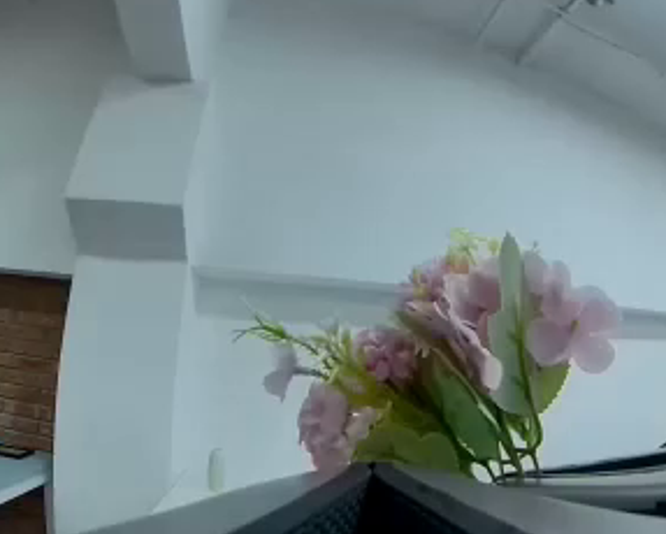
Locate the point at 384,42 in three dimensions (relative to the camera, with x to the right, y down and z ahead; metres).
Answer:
(0.250, -1.177, 1.673)

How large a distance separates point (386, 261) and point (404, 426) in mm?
1209

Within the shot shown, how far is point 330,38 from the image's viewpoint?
5.285 ft

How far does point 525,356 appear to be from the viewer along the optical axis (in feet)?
0.372

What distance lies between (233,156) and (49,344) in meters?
1.017

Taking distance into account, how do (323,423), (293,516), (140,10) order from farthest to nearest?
(140,10)
(323,423)
(293,516)

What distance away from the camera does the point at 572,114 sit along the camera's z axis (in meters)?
1.813

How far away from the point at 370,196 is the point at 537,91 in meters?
1.387

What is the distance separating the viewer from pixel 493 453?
0.122m

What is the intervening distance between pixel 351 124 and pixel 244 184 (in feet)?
1.765

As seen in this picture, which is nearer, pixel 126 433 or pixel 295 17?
pixel 126 433

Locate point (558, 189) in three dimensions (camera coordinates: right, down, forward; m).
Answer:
(1.156, -0.425, 1.603)

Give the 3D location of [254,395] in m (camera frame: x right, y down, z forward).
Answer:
(-0.293, 0.466, 1.213)

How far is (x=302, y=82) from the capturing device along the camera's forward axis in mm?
1485

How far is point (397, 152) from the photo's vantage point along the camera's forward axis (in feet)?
4.823

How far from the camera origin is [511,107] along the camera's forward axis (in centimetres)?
171.2

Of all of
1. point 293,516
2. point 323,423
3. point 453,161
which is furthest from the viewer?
point 453,161

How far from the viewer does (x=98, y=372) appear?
0.980 m

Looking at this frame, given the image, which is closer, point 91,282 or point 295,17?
point 91,282

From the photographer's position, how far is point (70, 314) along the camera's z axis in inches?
40.35

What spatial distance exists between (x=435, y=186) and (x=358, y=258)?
1.618 feet

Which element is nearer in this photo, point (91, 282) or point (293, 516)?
point (293, 516)

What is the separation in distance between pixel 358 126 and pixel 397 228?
1.612 ft
